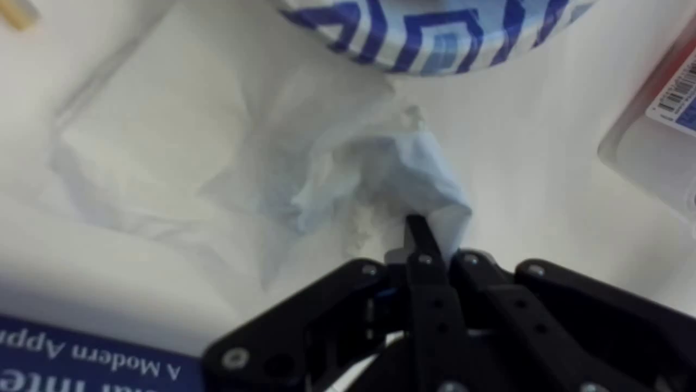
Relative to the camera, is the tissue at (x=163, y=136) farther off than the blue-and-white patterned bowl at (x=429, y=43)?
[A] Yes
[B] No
[A] Yes
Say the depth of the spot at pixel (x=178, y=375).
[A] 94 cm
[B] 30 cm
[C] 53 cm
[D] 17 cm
[D] 17 cm
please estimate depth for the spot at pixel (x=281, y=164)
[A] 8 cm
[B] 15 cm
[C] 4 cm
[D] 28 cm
[B] 15 cm
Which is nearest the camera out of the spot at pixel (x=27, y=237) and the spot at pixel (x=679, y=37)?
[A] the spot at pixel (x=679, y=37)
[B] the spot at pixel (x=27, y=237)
[B] the spot at pixel (x=27, y=237)
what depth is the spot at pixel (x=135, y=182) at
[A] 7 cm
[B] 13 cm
[B] 13 cm
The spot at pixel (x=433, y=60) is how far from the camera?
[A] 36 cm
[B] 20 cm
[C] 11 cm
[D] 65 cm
[C] 11 cm
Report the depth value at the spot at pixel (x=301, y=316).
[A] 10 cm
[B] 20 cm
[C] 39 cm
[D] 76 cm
[A] 10 cm
